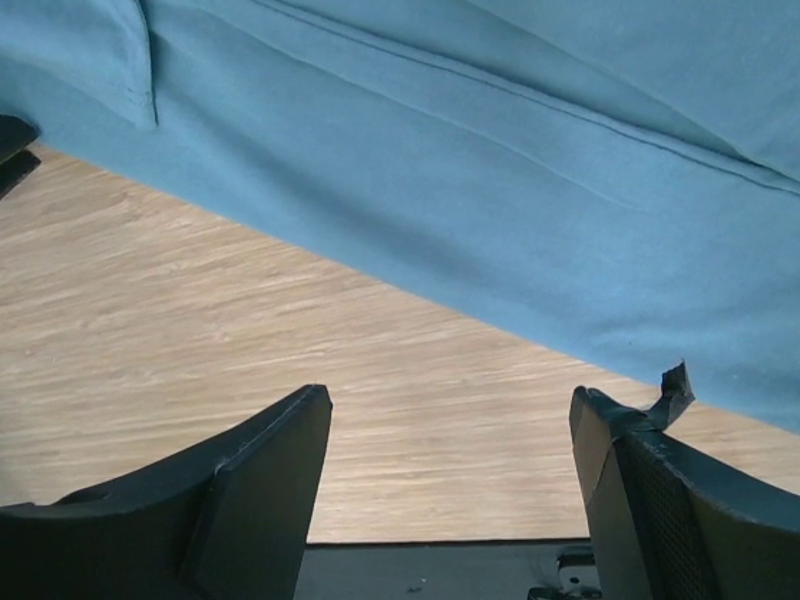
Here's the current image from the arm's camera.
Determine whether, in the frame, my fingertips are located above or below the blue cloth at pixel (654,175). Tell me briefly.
The fingertips appear below the blue cloth at pixel (654,175) in the frame.
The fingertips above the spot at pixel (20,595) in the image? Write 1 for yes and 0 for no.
1.
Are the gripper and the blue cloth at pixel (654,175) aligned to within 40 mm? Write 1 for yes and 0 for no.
0
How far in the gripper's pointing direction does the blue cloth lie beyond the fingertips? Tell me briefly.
About 121 mm.
